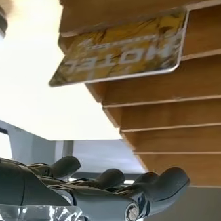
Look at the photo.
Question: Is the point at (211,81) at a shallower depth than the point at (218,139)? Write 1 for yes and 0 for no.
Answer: 1

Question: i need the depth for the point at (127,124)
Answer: 18.5 centimetres

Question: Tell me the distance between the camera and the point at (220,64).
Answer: 14.1 centimetres

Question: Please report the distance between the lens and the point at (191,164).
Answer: 20.4 centimetres

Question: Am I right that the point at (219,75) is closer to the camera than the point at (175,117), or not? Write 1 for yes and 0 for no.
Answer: 1

